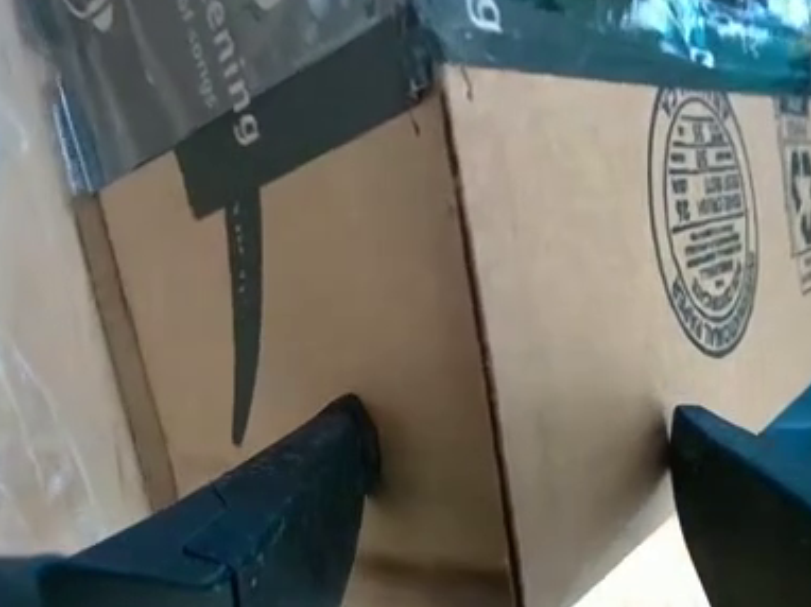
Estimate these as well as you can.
<question>Give me the range from the camera to the box at pixel (536, 251).
A) 4 inches B) 7 inches</question>
<answer>A</answer>
